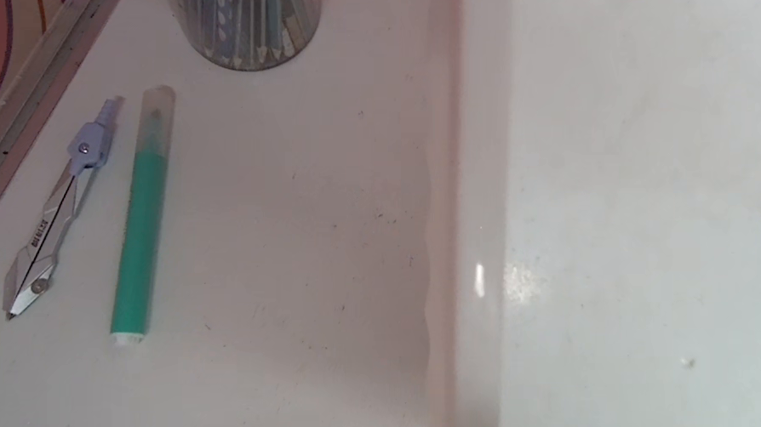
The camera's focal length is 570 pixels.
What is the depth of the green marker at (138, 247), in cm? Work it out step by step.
Real span ≈ 14.1 cm
Edge pixels: (127, 343), (159, 87)
Apparent span = √((159 - 127)² + (343 - 87)²) = 258 px
Distance from the camera = focal length × real span / apparent span = 570 × 14.1 / 258 = 31.2 cm
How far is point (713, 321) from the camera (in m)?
0.15
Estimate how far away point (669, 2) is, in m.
0.14
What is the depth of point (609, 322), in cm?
14.6
